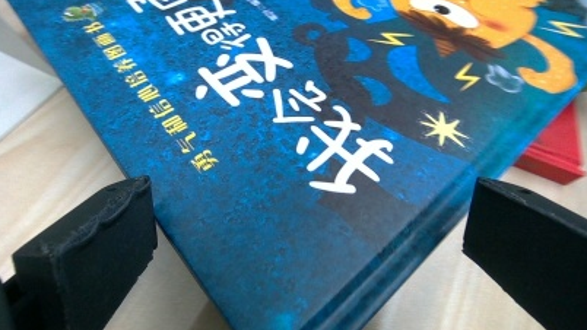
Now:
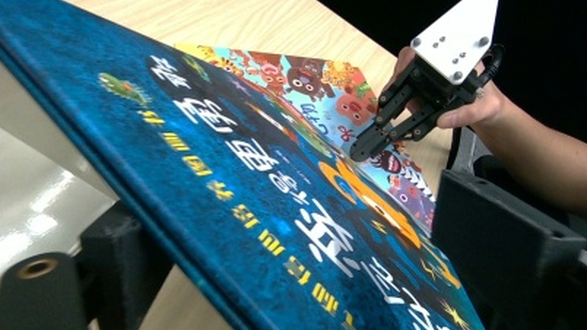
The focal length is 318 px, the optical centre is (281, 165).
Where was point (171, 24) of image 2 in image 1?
out of view
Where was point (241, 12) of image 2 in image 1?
out of view
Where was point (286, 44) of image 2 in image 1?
out of view
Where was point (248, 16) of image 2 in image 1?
out of view
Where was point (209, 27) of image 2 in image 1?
out of view
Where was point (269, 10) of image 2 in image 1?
out of view
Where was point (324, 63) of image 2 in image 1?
out of view
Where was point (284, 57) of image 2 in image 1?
out of view
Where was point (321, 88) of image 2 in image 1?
out of view
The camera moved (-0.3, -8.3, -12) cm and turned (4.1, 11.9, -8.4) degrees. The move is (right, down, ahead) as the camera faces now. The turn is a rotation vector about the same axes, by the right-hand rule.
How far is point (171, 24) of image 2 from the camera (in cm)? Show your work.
Match in image 1: out of view, so can't triangulate
Depth ~ 41.1 cm
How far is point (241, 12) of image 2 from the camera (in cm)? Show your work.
Match in image 1: out of view, so can't triangulate
Depth ~ 48.4 cm
